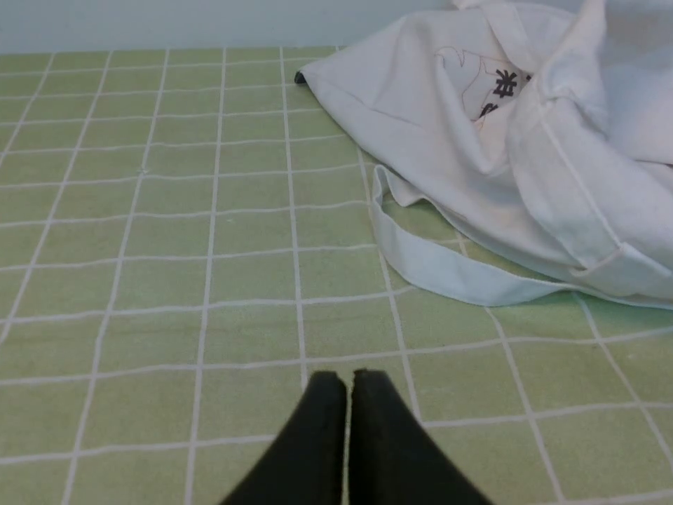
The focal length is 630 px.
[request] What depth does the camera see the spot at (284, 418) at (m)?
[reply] Approximately 0.292 metres
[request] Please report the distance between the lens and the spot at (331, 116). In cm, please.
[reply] Approximately 48.2 centimetres
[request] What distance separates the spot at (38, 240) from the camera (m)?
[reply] Approximately 0.385 metres
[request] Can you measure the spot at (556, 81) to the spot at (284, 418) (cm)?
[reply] Approximately 21.3 centimetres
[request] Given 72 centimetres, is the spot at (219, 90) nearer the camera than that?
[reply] Yep
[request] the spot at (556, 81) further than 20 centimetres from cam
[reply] Yep
